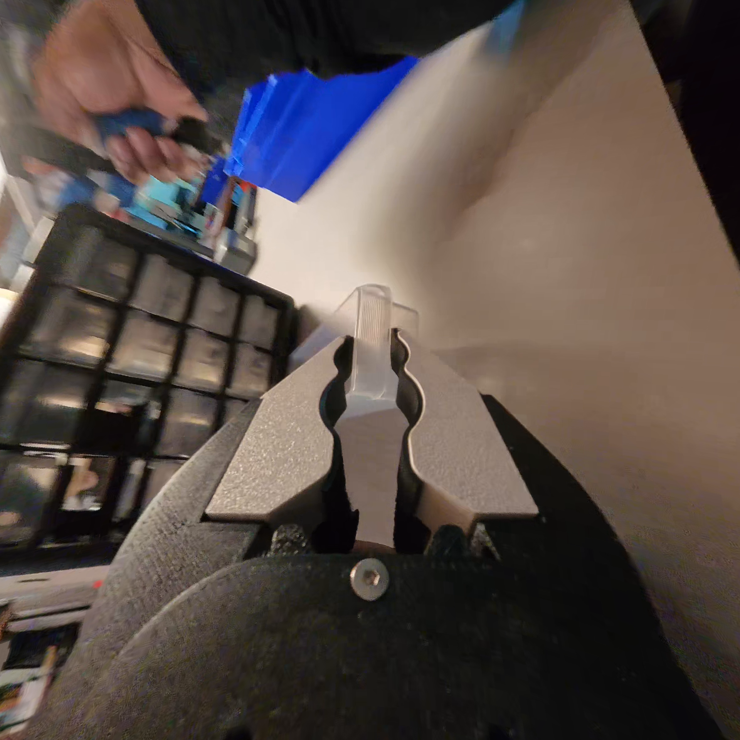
| the spot at (191, 653) depth (mm) | 43 |
| the black cabinet near (132, 340) depth value (mm) | 260 |
| the pale desk near (560, 280) observed depth (mm) | 151 |
| the spot at (165, 177) z distance from camera (mm) | 285 |
